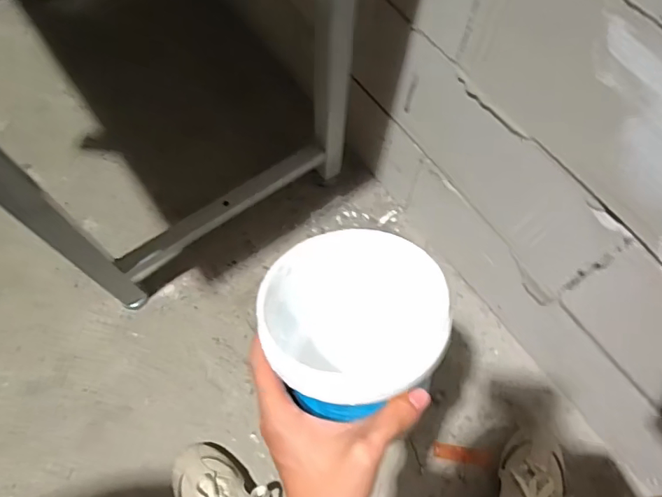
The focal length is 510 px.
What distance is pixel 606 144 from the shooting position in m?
0.521

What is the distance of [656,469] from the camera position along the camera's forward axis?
0.757 meters

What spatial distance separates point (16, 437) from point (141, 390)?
18.9cm

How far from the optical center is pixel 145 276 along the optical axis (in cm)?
87.8

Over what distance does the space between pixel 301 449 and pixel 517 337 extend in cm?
66.9

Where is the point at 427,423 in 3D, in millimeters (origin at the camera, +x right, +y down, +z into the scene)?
(161, 293, 850)

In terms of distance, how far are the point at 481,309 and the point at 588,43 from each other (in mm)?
556

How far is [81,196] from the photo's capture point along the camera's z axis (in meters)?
0.954

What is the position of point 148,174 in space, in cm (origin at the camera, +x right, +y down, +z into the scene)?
(-36.7, -14.9, 102.3)

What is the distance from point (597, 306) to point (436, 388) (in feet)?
0.985

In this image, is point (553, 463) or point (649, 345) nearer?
point (649, 345)

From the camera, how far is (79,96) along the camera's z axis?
1040 mm

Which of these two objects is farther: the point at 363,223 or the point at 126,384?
the point at 363,223

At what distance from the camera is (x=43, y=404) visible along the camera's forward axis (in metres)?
0.799

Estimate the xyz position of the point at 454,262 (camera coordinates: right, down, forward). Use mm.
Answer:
(230, 25, 946)

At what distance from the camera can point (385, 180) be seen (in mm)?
975

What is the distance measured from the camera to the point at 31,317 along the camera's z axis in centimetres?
86.3

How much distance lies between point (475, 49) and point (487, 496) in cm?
67.3

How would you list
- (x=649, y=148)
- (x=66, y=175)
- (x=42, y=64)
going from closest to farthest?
(x=649, y=148), (x=66, y=175), (x=42, y=64)

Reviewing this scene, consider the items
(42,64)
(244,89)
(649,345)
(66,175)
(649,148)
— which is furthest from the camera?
(244,89)

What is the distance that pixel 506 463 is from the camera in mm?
794

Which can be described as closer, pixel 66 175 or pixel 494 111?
pixel 494 111

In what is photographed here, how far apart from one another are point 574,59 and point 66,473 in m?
0.909
